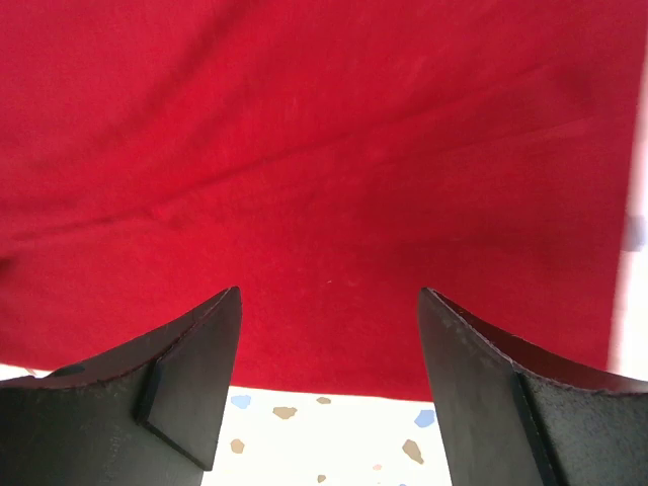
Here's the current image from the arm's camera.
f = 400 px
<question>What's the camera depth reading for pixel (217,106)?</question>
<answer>roughly 7.6 inches</answer>
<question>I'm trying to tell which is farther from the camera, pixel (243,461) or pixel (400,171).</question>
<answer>pixel (243,461)</answer>
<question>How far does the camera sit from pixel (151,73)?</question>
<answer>roughly 7.8 inches</answer>
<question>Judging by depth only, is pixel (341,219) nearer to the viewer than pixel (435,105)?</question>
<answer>no</answer>
